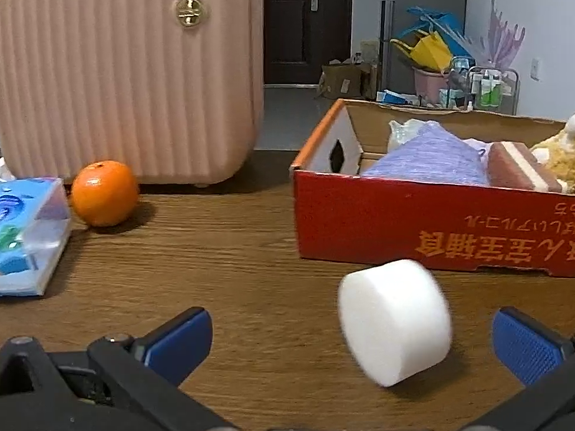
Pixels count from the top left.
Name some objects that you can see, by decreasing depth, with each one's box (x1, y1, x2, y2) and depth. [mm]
- orange fruit: [71, 160, 139, 227]; 330 mm
- purple cloth: [361, 121, 490, 186]; 315 mm

